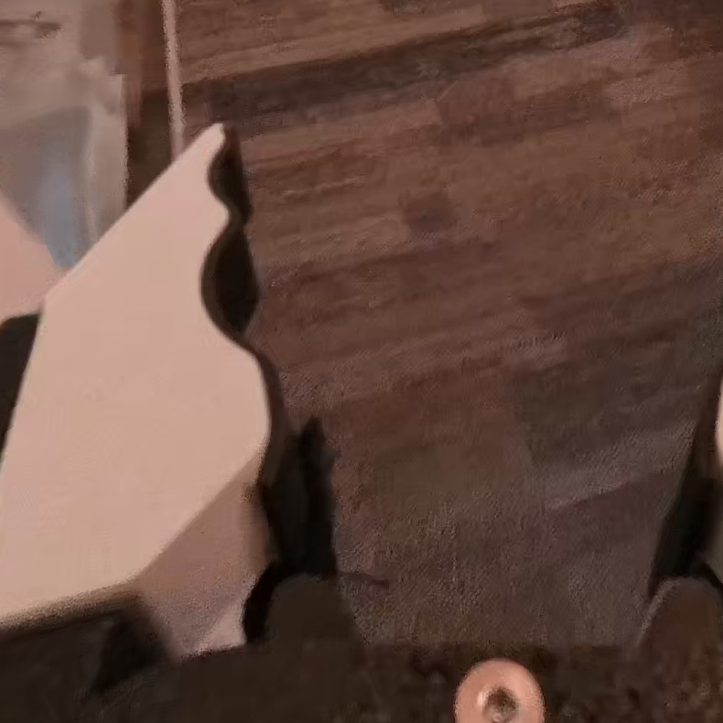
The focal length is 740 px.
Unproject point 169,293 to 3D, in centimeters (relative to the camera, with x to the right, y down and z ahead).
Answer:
(-2.2, -1.0, 9.6)

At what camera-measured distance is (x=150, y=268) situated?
3.94 inches

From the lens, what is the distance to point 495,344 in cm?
121.1

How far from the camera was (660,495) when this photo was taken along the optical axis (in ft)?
3.548

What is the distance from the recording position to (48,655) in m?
0.068

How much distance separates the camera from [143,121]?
1502mm

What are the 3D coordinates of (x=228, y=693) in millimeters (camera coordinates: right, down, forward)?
(-8, 21, 59)

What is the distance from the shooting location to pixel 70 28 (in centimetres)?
130.2

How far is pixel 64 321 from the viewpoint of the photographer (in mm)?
94

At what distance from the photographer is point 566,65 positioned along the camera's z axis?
142.9cm

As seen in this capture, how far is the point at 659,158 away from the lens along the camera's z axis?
4.284ft
